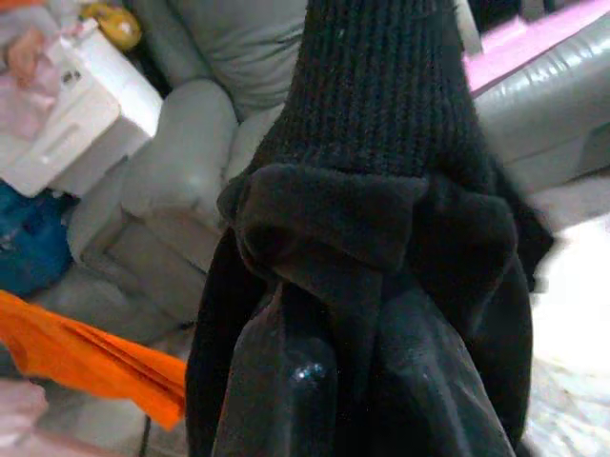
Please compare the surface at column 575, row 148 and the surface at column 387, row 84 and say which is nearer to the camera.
the surface at column 387, row 84
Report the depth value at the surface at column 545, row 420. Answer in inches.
28.6 inches
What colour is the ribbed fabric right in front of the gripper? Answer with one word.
Black
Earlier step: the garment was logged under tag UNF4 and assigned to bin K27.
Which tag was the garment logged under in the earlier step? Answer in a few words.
Tag UNF4
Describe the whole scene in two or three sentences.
A dark gripper is up against a black garment with a ribbed section, which fills the middle of the view. Behind it is grey padded seating, with a white box-like item and something blue on the left. A strip of orange material crosses the lower left, and there is a bright pink surface at the upper right.
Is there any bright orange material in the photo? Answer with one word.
Yes
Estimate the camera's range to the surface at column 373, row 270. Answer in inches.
2.5 inches
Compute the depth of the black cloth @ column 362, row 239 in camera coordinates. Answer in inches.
2.4 inches
